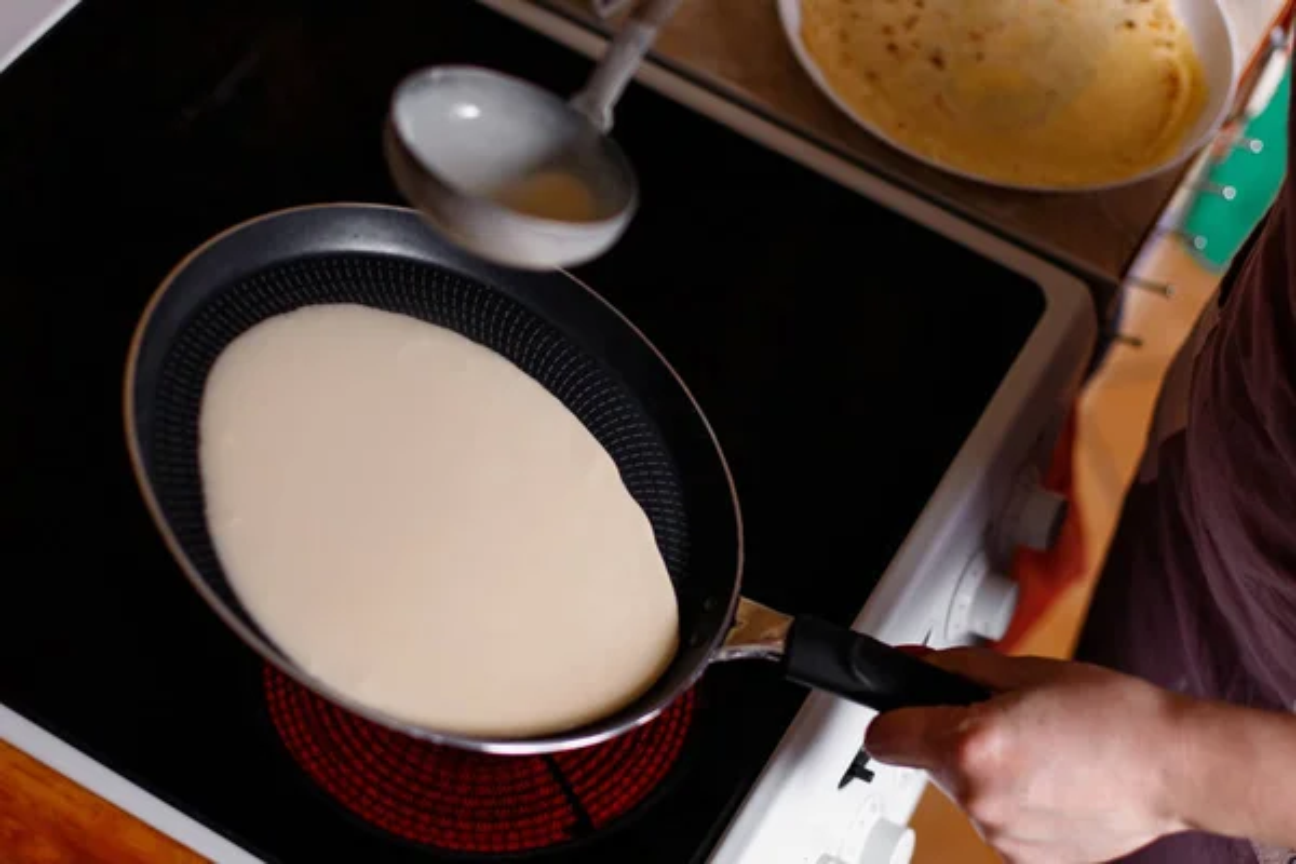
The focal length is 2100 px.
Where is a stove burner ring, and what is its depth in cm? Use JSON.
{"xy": [474, 778], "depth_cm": 76.9}
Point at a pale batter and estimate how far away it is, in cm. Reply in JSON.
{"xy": [428, 525], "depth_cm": 80.5}
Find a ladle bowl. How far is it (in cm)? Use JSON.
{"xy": [508, 167], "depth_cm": 79.8}
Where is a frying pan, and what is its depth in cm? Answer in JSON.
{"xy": [547, 355], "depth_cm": 87.2}
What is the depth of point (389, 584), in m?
0.784
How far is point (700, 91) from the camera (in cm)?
99.9
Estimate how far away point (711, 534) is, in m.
0.848
